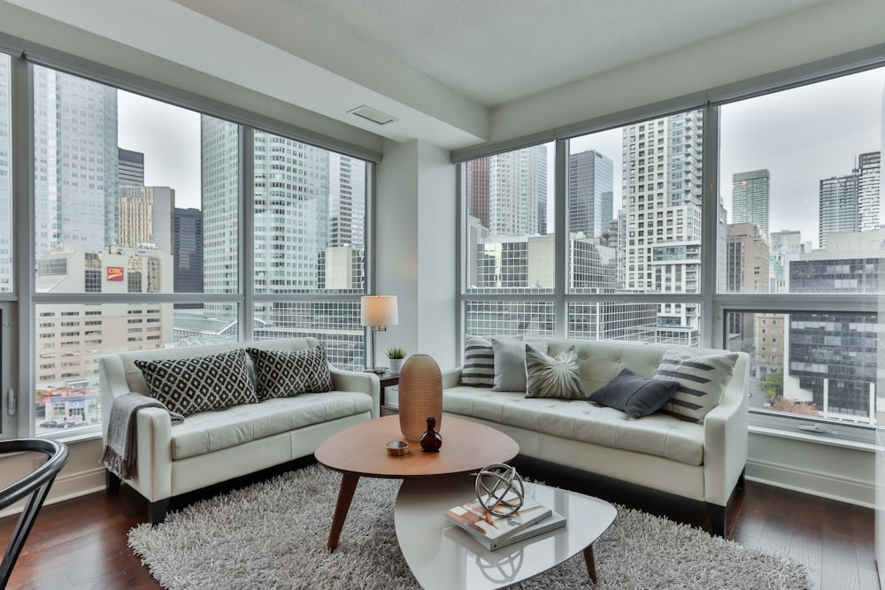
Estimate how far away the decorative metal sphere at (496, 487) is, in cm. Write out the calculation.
Edges: (499, 463), (499, 517)
True size ≈ 20.4 cm
Apparent size = 517 - 463 = 54 px
Focal length ≈ 480 px
Distance from the camera = focal length * true size / apparent size = 480 * 20.4 / 54 = 181.3 cm
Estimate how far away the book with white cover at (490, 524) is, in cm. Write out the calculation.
Edges: (446, 516), (552, 512)
True size ≈ 38.3 cm
Apparent size = sqrt((552 - 446)^2 + (516 - 512)^2) = 106 px
Distance from the camera = focal length * true size / apparent size = 480 * 38.3 / 106 = 173.4 cm
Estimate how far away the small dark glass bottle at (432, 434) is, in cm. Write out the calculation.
Edges: (430, 417), (430, 452)
True size ≈ 16.8 cm
Apparent size = 452 - 417 = 35 px
Distance from the camera = focal length * true size / apparent size = 480 * 16.8 / 35 = 230.4 cm
